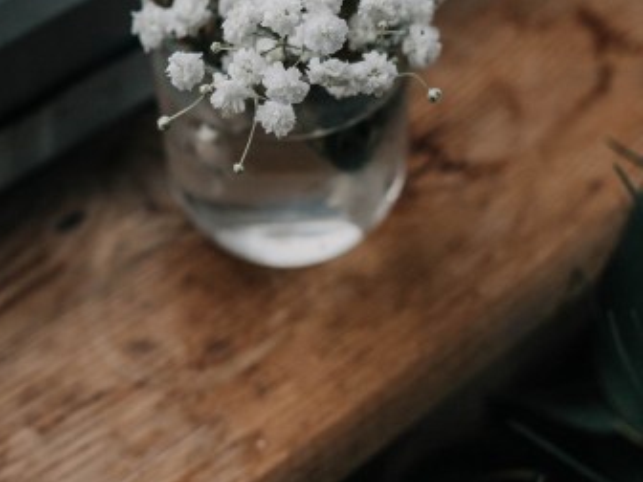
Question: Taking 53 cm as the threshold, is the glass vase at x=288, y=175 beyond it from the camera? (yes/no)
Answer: Yes

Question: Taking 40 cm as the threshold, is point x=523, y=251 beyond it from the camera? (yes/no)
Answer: Yes

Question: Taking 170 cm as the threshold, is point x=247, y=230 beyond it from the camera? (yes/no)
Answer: No

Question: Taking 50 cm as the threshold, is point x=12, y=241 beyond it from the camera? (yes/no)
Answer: Yes

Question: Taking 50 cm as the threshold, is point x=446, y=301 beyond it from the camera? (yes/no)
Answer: Yes

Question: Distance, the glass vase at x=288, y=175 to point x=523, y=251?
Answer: They're about 97 mm apart.

